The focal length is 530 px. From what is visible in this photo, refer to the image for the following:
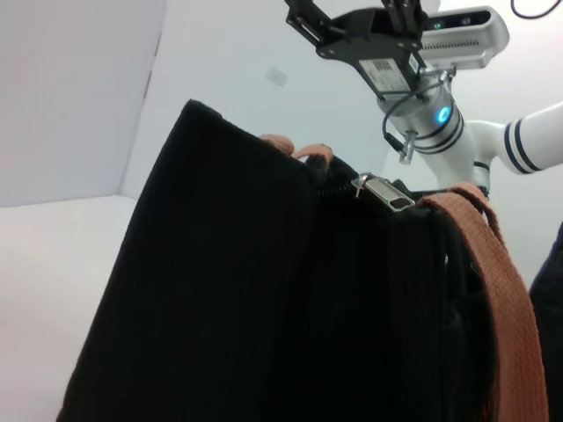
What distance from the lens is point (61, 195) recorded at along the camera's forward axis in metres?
0.75

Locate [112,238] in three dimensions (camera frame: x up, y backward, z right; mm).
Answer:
(-31, -659, -201)

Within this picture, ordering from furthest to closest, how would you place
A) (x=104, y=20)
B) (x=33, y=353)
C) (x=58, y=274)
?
(x=104, y=20), (x=58, y=274), (x=33, y=353)

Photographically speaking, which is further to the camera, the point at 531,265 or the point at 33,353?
the point at 531,265

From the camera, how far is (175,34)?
861mm

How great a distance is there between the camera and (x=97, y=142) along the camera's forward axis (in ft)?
2.61

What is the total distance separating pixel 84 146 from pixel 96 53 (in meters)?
0.13

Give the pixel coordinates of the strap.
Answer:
[493, 291]

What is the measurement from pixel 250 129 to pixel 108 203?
0.25 metres

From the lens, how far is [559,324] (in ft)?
3.67

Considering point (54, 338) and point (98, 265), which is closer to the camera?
point (54, 338)

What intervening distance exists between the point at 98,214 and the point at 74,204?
0.149 ft

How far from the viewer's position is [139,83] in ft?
2.81

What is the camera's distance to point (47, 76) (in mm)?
649

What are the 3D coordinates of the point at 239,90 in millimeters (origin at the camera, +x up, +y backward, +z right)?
(196, -855, -58)

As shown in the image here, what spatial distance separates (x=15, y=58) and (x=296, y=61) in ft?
1.33

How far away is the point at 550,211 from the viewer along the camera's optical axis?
8.066 ft

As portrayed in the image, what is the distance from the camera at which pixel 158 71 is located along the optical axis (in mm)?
872
